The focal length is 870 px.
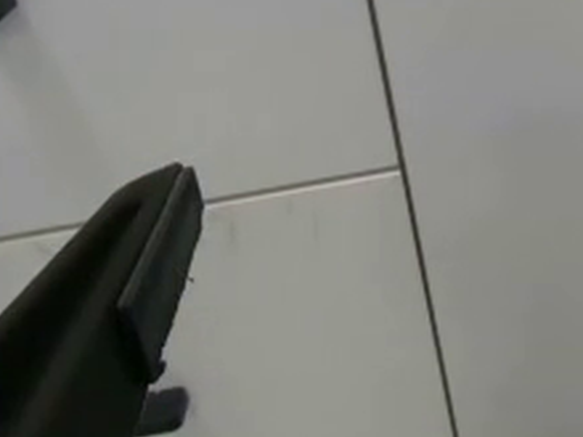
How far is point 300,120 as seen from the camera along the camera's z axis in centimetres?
39.4

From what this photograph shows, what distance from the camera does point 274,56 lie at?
37.9cm

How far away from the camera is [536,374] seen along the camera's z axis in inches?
18.46

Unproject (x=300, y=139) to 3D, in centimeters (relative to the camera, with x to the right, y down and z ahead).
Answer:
(0.6, -3.5, 39.9)

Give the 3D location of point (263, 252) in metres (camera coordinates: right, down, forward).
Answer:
(-0.011, 0.017, 0.431)

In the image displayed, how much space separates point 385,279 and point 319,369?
6.7cm

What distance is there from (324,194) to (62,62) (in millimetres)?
123

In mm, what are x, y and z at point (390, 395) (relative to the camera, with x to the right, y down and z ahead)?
(56, 98, 478)

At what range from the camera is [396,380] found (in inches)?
18.59

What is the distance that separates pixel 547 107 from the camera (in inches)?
15.14

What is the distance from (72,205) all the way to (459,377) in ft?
0.705

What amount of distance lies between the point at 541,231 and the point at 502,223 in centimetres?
2.1

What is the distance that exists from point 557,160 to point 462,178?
0.046 metres

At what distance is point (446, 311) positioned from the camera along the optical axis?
447mm

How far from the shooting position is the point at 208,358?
468 mm

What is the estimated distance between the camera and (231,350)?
1.526 feet

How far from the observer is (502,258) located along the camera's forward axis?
0.428 m

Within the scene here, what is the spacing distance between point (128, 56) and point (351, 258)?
5.37 inches
